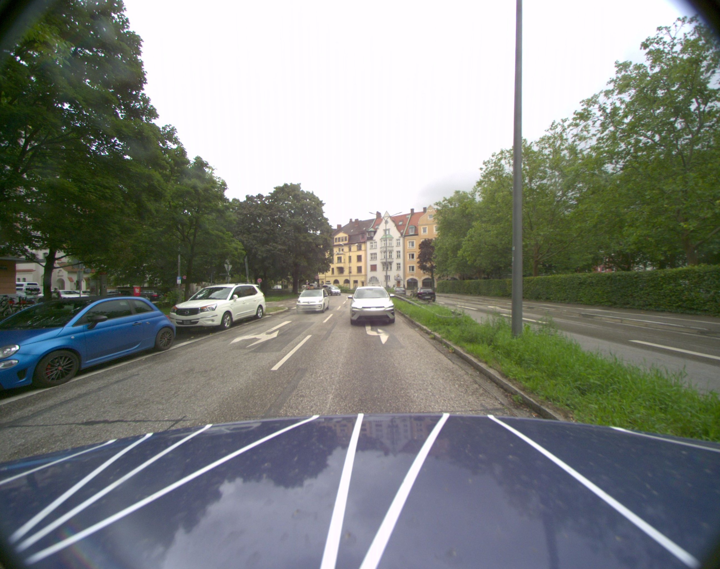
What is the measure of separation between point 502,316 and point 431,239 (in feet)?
173

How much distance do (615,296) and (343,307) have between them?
15930 millimetres

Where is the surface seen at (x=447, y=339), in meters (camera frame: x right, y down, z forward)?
(2.14, 1.29, 6.27)

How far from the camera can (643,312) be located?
39.1 feet

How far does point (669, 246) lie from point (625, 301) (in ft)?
20.1

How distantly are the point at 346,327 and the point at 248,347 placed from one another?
12.8 ft

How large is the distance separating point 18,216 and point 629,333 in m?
22.4

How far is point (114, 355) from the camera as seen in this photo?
5.22m

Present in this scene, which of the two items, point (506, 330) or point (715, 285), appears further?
point (715, 285)

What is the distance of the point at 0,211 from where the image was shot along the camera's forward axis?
9.37 metres

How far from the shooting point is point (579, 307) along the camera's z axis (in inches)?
589

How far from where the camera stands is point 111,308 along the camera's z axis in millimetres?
5443

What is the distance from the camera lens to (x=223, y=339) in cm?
849

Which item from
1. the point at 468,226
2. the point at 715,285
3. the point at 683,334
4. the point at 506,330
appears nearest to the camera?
the point at 506,330

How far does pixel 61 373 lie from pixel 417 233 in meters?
72.6

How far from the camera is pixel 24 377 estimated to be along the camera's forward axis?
3861 millimetres

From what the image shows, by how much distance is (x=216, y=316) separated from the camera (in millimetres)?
9182

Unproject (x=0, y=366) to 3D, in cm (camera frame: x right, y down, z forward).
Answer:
(-528, 115, 370)

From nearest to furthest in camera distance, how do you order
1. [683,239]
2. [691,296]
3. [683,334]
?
1. [683,334]
2. [691,296]
3. [683,239]

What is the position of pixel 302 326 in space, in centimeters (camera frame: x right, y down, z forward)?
(-254, 168, 1089)

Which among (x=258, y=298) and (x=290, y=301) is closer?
(x=258, y=298)

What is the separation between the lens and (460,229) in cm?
3751

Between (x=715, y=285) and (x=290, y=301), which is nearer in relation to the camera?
(x=715, y=285)
